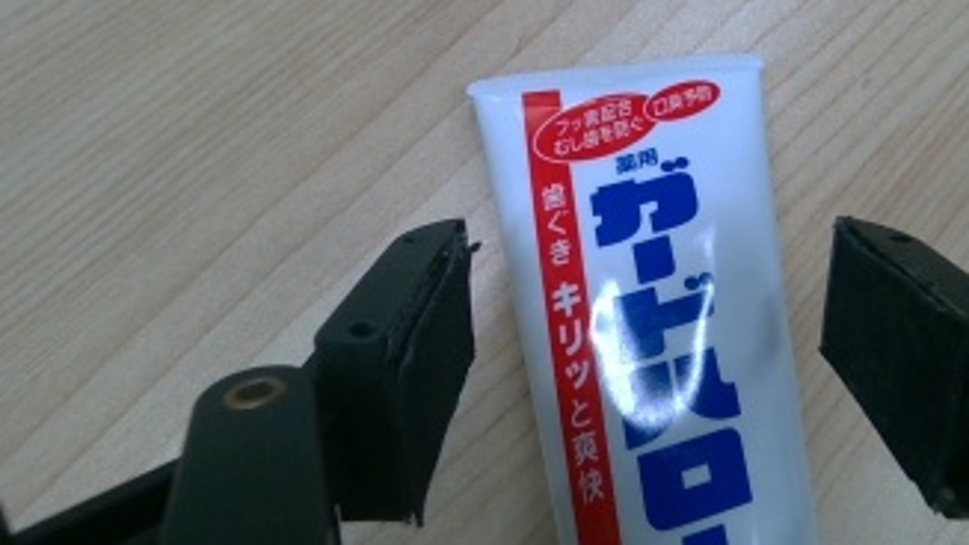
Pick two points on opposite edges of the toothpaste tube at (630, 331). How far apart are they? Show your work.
Real size ~ 4.8 cm
Edges: (522, 344), (787, 313)
Size in pixels = sqrt((787 - 522)**2 + (344 - 313)**2) = 267 px
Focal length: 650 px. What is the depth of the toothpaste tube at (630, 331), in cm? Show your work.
Distance = focal length * real size / size in pixels = 650 * 4.8 / 267 = 11.7 cm
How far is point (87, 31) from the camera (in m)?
0.141
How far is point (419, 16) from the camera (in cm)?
14.3
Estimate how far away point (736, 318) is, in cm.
11.1
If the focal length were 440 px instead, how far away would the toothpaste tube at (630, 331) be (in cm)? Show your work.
Distance = focal length * real size / size in pixels = 440 * 4.8 / 267 = 7.9 cm
